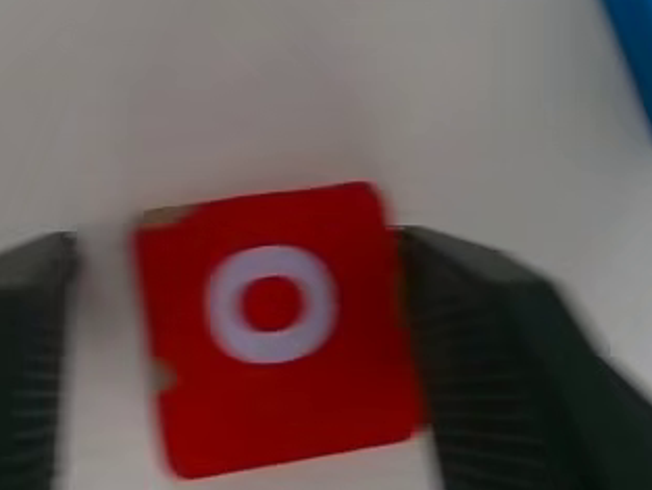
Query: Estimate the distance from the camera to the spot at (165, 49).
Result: approx. 10.5 cm
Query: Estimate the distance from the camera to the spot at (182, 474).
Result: approx. 9.4 cm
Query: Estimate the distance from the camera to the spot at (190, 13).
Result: approx. 10.6 cm
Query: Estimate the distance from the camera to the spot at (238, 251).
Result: approx. 10.4 cm
